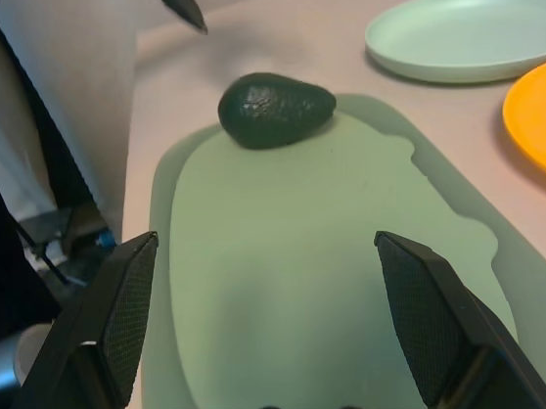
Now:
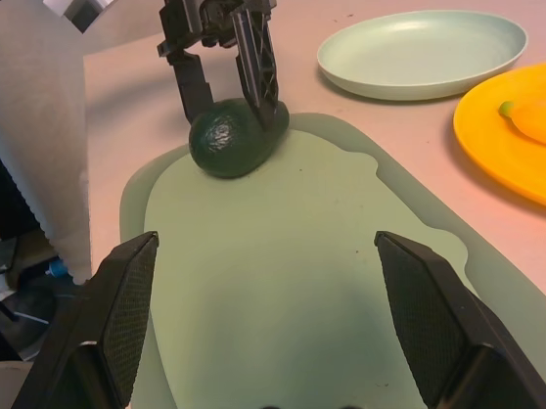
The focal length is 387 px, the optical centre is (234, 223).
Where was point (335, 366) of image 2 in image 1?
[339, 346]
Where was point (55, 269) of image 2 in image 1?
[104, 239]
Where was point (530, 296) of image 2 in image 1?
out of view
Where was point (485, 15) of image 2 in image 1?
out of view
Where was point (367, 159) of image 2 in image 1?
[404, 144]
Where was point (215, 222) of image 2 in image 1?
[241, 199]
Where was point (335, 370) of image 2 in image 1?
[339, 349]
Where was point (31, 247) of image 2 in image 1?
[84, 217]
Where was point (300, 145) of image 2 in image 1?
[337, 126]
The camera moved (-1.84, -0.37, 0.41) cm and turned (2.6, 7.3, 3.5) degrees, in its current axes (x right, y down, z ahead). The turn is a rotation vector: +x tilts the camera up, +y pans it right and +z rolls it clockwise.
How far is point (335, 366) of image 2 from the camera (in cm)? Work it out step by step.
Match in image 1: (339, 346)
Lens distortion: small
Without the rotation = (339, 346) rotated by (-2.6, -7.3, -3.5) degrees = (296, 357)
Shift in x = 296 − 335 = -39 px
Pixels from centre = 296 − 234 = 62 px
Depth = (focal length × move right − pixels from centre × move ahead) ÷ shift = (387 × (-1.84) − 62 × 0.41) ÷ (-39) = (-712.08 − 25.42) ÷ (-39) = -737.5 ÷ (-39) = 18.9 cm
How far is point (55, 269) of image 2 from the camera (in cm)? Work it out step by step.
Match in image 1: (104, 239)
Lens distortion: small
Without the rotation = (104, 239) rotated by (-2.6, -7.3, -3.5) degrees = (48, 268)
Shift in x = 48 − 55 = -7 px, too small to triangulate
Depth by eye ≈ 122.1 cm
